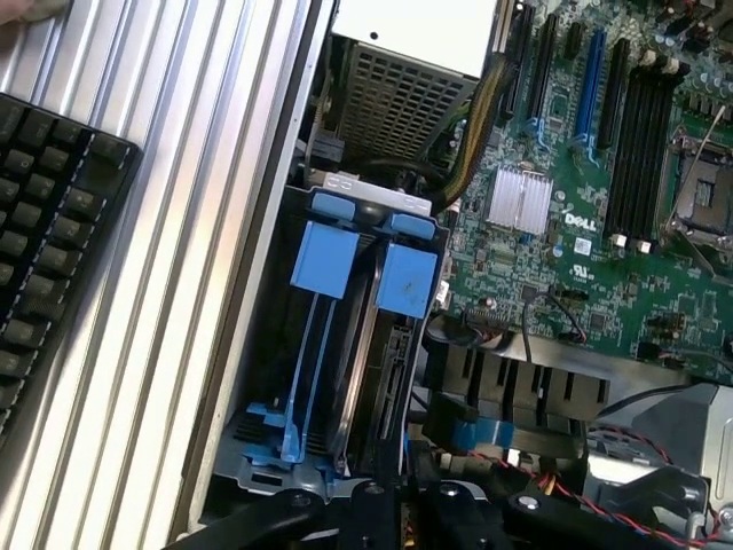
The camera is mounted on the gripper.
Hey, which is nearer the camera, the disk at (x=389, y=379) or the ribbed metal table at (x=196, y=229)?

It looks like the disk is nearer.

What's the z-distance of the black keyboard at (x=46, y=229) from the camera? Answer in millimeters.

It's about 271 millimeters away.

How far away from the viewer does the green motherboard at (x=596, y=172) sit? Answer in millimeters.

The depth is 343 millimeters.

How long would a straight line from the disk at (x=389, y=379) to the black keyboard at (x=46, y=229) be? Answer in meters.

Somewhere around 0.235 meters.

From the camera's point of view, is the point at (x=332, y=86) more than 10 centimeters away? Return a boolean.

true

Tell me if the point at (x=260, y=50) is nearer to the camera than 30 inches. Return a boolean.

true

